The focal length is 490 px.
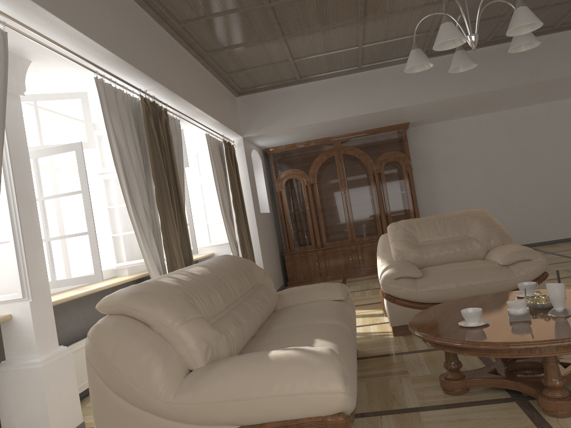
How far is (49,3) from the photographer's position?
98.7 inches

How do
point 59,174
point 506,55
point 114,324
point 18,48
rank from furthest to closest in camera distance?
1. point 506,55
2. point 59,174
3. point 18,48
4. point 114,324

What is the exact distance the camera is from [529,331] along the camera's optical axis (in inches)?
89.4

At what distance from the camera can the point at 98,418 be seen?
1.93 m

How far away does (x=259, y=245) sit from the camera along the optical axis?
6739 mm

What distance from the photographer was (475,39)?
8.71 ft

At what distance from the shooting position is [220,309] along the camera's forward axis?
8.23ft

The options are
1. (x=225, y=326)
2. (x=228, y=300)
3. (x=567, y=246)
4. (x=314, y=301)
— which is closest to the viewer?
(x=225, y=326)

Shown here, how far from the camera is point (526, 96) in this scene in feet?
23.5

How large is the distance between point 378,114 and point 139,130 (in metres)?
3.84

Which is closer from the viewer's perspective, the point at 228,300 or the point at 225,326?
the point at 225,326

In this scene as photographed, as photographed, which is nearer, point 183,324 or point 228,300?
point 183,324

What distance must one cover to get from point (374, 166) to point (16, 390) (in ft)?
20.3

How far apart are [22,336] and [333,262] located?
5679 mm

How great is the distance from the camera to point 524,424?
2.22m

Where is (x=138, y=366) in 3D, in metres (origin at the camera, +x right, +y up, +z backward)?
(-0.57, -0.59, -1.90)

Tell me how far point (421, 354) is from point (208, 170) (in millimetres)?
4239

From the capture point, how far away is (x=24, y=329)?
9.17 ft

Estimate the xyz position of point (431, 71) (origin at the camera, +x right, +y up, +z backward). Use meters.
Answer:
(1.89, 1.84, -6.40)

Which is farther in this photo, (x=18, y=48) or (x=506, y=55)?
(x=506, y=55)

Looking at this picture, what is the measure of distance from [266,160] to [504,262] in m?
5.13

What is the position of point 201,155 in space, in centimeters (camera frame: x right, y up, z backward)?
(-117, 81, -684)

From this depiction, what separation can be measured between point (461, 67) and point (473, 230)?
6.24ft
